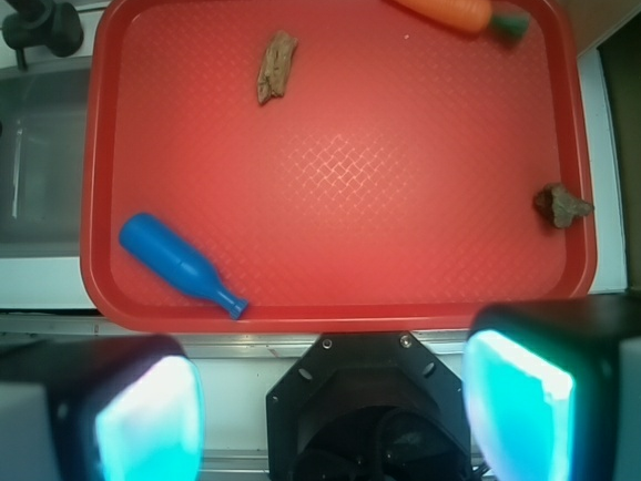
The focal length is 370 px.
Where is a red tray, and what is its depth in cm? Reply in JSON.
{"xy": [333, 311], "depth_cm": 28.3}
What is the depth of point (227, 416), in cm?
28.1
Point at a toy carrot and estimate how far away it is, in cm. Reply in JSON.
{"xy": [449, 7], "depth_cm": 30.1}
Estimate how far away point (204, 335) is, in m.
0.29
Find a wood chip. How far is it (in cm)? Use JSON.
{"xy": [275, 67], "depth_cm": 29.4}
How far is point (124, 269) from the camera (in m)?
0.29
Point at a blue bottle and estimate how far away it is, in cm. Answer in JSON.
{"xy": [176, 262], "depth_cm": 27.2}
